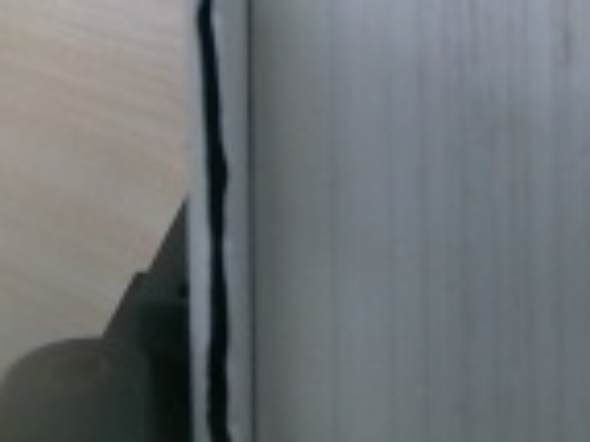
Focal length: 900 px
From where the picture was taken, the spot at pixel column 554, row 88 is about 62 mm away.
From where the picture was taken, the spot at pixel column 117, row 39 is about 298 mm away.
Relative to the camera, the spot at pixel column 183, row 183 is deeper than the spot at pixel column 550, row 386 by 234 mm.
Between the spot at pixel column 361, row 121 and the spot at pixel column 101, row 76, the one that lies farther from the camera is the spot at pixel column 101, row 76.
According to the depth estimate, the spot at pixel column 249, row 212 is 67 mm from the camera.
